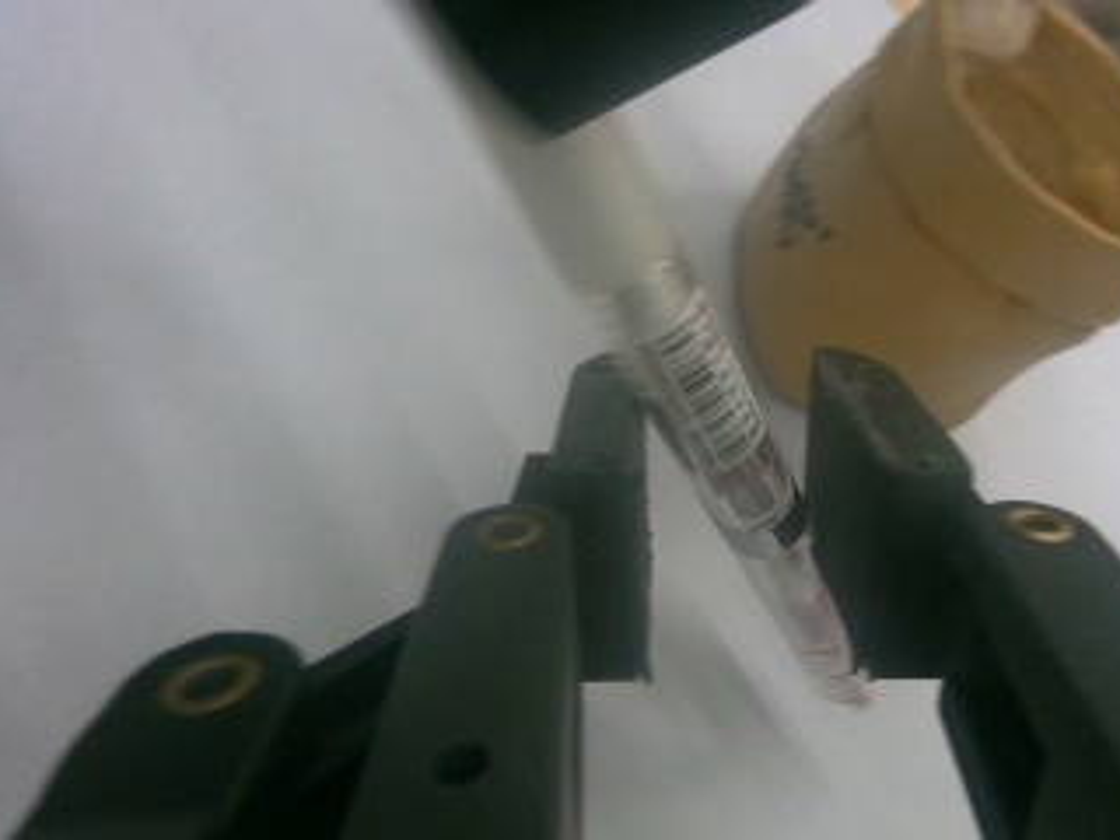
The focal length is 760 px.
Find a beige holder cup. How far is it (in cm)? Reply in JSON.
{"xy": [978, 215], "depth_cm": 12.9}
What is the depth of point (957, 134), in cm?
12.8
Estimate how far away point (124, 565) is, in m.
0.108
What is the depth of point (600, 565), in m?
0.076
